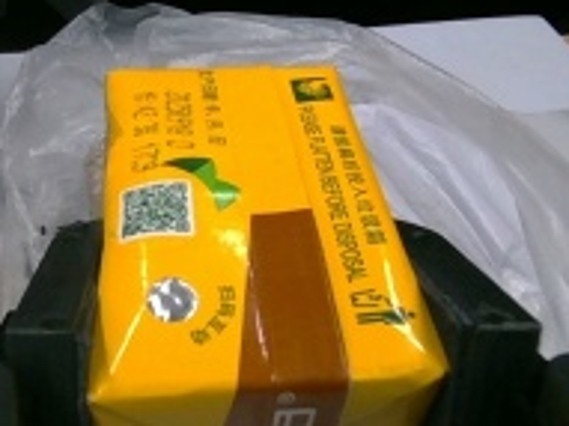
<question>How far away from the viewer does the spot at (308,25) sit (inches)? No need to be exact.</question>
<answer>11</answer>
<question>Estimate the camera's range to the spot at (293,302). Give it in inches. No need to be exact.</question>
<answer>3</answer>
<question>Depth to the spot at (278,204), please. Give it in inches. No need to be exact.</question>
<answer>3</answer>
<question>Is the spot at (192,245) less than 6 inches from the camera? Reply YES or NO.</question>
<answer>YES</answer>
